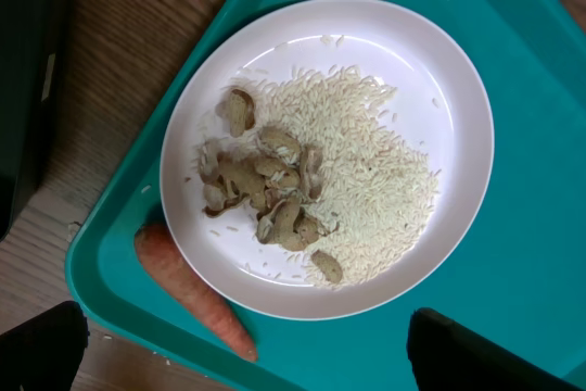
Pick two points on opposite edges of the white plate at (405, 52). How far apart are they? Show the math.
Real size ≈ 18.3 cm
Edges: (162, 160), (492, 160)
Size in pixels = 492 - 162 = 330 px
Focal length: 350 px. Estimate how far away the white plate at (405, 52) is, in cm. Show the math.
Depth = focal length * real size / size in pixels = 350 * 18.3 / 330 = 19.4 cm
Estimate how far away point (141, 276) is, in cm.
23.3
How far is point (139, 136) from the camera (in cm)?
18.5
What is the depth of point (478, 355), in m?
0.07
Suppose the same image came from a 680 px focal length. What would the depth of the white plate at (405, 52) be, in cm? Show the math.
Depth = focal length * real size / size in pixels = 680 * 18.3 / 330 = 37.7 cm
